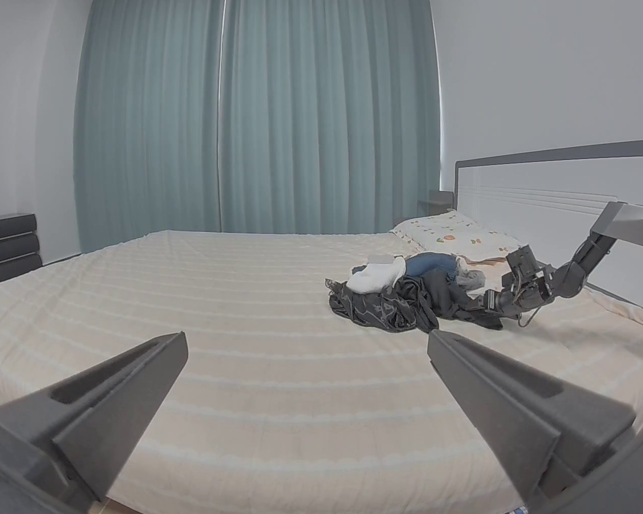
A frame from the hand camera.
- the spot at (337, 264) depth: 108.0 cm.
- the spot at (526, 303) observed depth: 47.3 cm.
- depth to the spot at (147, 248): 119.8 cm.
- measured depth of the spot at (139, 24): 145.7 cm.
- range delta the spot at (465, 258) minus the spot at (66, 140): -70.6 cm.
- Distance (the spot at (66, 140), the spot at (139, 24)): 133.5 cm.
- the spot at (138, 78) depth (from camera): 162.6 cm.
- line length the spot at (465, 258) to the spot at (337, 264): 51.6 cm.
